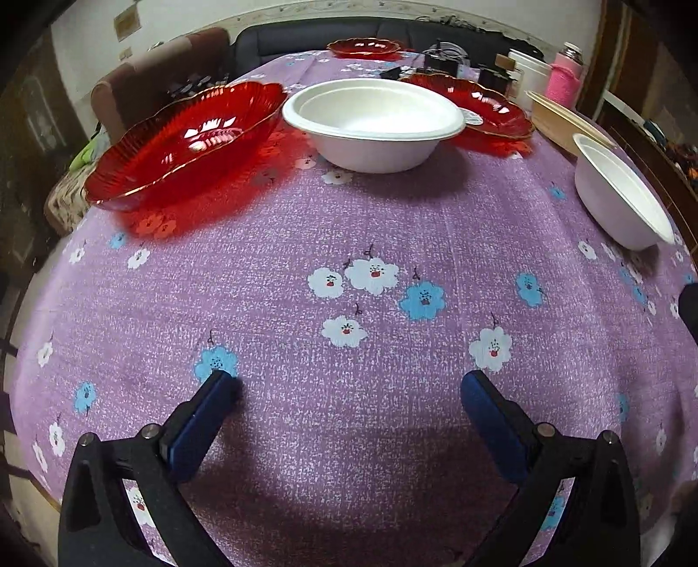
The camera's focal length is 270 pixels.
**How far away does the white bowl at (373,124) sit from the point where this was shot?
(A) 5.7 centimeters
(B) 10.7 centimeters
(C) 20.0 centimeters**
C

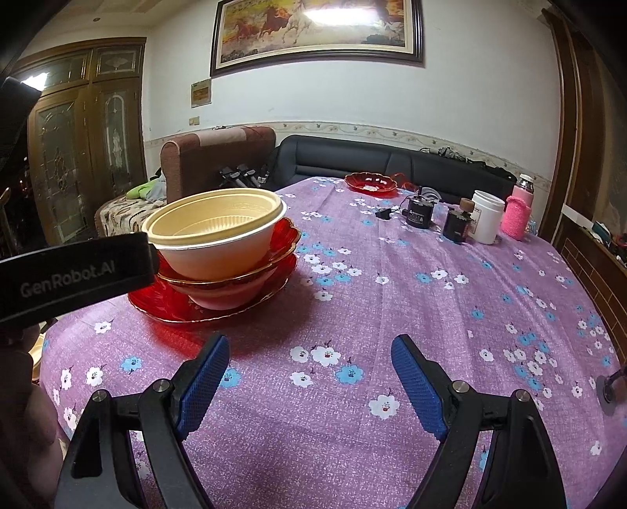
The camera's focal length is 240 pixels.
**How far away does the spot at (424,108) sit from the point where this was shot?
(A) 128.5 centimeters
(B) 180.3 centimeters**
A

